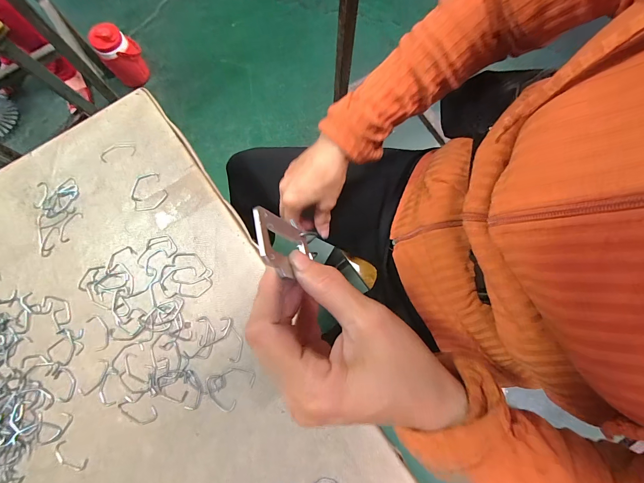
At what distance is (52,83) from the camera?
77.8 cm

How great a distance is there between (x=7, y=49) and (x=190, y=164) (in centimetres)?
65.6

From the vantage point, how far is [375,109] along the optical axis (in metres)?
0.297

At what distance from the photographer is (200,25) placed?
4.552ft

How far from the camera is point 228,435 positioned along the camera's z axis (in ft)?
1.031

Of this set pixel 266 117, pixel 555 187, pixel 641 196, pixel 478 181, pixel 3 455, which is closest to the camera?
pixel 641 196

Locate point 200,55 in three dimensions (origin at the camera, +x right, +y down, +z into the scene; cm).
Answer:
(-54.9, -83.5, 137.3)

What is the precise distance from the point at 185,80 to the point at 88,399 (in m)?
1.416

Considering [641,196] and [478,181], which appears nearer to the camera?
[641,196]

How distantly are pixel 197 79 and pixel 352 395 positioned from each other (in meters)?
1.572

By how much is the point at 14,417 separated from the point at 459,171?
52.7 cm

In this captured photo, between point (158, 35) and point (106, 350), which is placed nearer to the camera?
point (106, 350)

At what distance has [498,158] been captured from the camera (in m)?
0.255

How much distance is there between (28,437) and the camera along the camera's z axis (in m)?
0.314

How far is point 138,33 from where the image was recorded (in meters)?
1.319

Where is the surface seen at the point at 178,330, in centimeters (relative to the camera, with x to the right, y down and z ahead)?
(-15.8, 9.8, 33.6)

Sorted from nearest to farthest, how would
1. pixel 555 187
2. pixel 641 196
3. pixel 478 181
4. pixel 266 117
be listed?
pixel 641 196 → pixel 555 187 → pixel 478 181 → pixel 266 117

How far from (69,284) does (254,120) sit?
1139 mm

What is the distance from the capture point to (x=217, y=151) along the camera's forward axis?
129.7 centimetres

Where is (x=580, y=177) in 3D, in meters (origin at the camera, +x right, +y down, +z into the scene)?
(0.133, -0.033, 0.157)

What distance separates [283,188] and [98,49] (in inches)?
50.35

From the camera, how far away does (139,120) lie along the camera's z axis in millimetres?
385

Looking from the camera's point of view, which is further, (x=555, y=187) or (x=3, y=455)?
(x=3, y=455)
